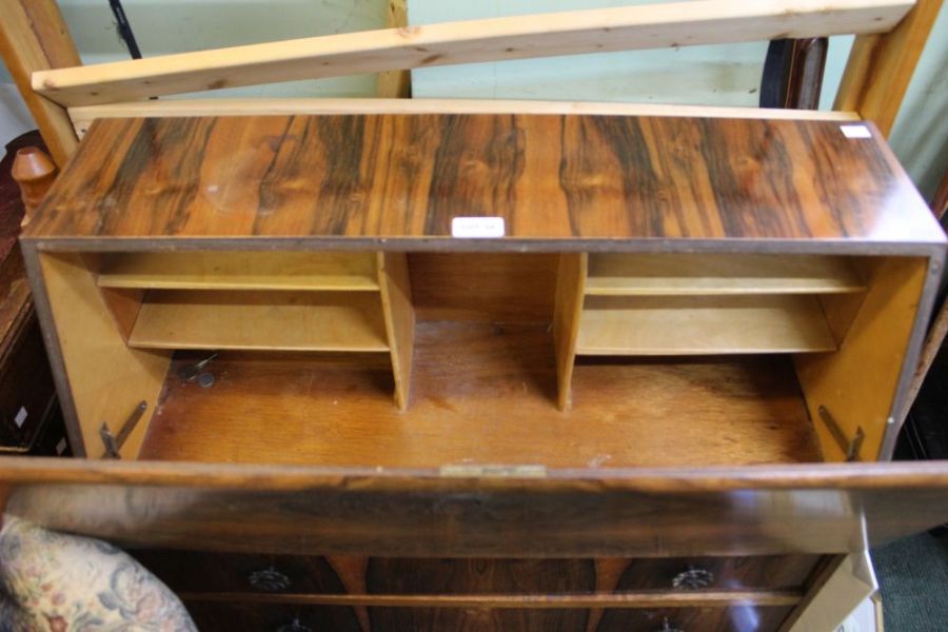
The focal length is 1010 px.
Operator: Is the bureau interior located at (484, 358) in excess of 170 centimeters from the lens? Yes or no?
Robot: no
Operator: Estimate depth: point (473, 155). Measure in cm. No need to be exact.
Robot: 91 centimeters
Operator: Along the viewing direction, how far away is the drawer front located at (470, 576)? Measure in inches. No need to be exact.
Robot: 37 inches
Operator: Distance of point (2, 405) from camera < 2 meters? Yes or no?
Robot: yes
